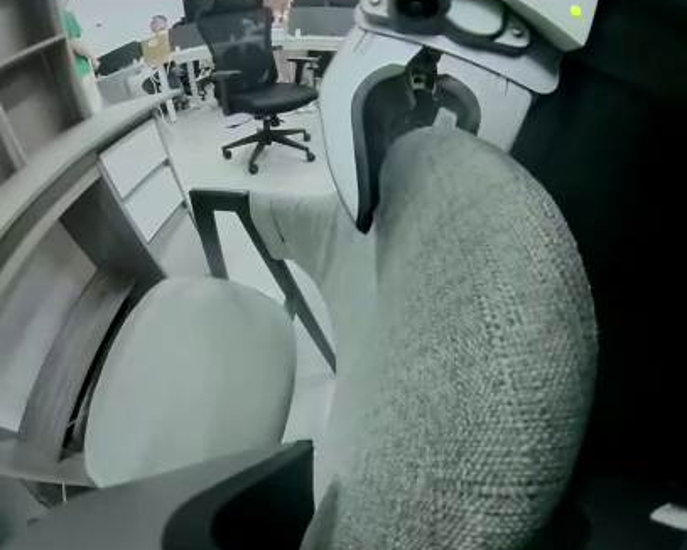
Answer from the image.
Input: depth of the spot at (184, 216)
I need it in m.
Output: 0.818
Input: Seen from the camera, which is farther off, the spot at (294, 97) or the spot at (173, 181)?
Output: spot at (294, 97)
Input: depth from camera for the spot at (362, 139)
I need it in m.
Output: 0.129
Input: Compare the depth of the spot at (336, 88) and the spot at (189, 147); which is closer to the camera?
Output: spot at (336, 88)
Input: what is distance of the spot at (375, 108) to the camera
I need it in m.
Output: 0.132
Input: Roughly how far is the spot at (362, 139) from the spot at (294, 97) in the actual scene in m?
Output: 1.749
